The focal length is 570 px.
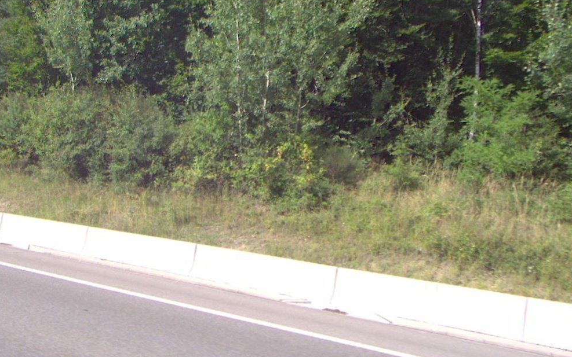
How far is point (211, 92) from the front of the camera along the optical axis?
19695 mm

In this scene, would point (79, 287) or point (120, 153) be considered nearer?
point (79, 287)

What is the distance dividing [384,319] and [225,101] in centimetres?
1012

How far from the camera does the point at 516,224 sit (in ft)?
53.5

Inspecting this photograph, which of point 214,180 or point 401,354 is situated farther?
point 214,180

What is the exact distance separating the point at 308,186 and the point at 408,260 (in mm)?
4136

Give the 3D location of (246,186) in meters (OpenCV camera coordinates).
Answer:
(-1.41, 0.28, 20.00)

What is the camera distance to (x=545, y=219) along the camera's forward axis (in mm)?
16743

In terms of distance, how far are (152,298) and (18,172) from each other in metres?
17.9

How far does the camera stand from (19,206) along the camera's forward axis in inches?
855

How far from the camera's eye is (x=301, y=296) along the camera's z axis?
492 inches

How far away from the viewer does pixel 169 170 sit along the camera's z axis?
2085 centimetres

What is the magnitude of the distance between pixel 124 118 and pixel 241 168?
4.99m

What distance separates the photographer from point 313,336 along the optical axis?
8546 mm

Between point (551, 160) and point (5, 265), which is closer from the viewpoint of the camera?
point (5, 265)

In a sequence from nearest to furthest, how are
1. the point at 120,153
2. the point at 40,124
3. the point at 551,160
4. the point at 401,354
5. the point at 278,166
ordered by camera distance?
1. the point at 401,354
2. the point at 278,166
3. the point at 120,153
4. the point at 40,124
5. the point at 551,160

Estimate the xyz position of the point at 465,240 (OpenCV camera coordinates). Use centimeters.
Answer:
(464, 160, 1606)

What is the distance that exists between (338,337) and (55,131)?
18485mm

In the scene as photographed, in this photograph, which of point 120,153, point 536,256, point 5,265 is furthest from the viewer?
point 120,153

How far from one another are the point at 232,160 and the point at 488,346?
11482mm

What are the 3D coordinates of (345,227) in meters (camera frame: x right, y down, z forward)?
(1.73, 1.43, 17.72)

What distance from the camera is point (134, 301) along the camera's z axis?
9.16 meters

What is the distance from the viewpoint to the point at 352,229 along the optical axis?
17.6 metres
